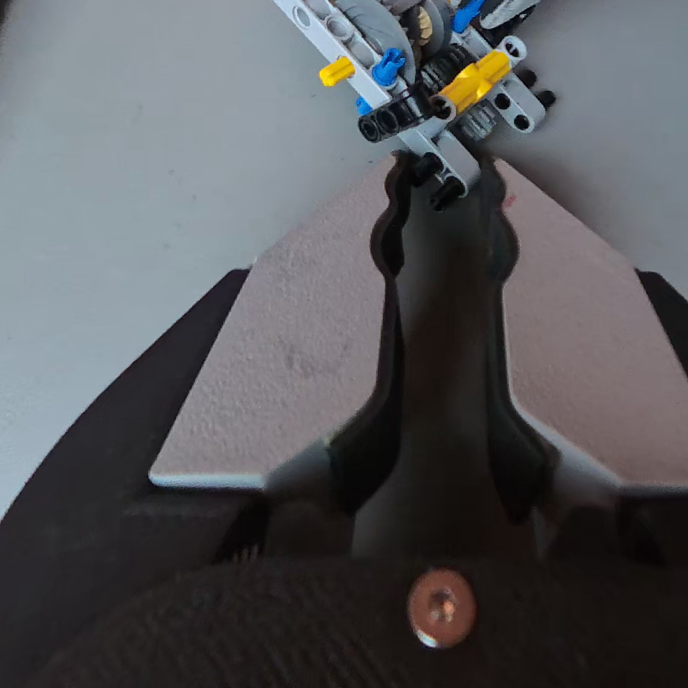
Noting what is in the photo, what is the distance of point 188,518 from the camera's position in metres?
0.070

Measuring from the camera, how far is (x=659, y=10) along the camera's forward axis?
0.153 m

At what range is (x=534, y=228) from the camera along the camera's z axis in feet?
0.320

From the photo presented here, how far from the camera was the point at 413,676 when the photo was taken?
0.174 feet

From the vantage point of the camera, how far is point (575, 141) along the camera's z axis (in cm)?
15.1

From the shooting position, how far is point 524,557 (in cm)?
14.7

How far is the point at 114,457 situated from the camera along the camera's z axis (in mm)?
77

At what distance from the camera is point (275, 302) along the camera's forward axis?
0.304 ft

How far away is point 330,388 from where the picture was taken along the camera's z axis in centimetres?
7.9
